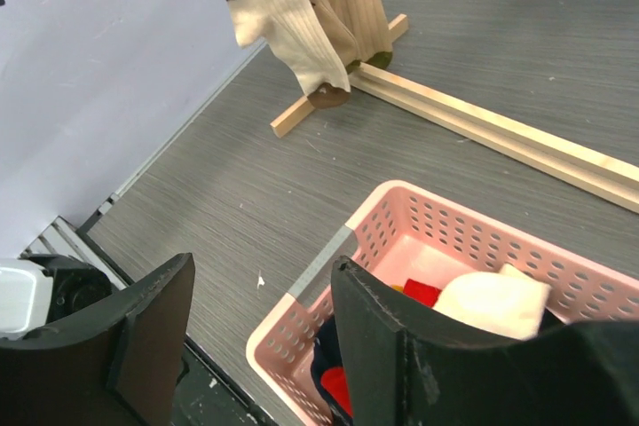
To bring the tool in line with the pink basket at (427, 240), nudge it right.
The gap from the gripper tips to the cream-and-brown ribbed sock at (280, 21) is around 0.339 m.
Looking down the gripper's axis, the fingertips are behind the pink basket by 0.147 m.
